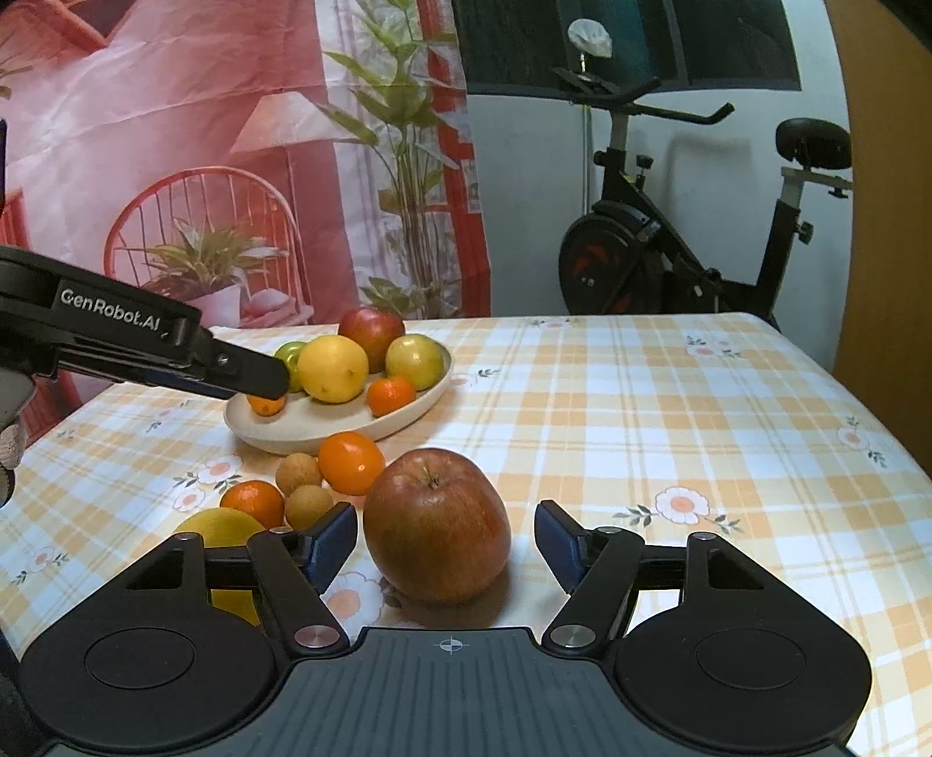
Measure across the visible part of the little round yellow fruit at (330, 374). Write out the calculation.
True size ≈ 5.4 cm
Endpoints: (321, 401), (343, 337)
Size in pixels = √((343 − 321)² + (401 − 337)²) = 68 px
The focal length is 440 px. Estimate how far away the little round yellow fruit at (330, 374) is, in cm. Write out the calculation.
Depth = focal length × true size ÷ size in pixels = 440 × 5.4 ÷ 68 = 34.9 cm
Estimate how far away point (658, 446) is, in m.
0.251
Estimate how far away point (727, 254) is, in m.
1.114
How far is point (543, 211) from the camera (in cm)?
150.1
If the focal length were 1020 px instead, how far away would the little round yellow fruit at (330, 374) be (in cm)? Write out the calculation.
Depth = focal length × true size ÷ size in pixels = 1020 × 5.4 ÷ 68 = 81.0 cm
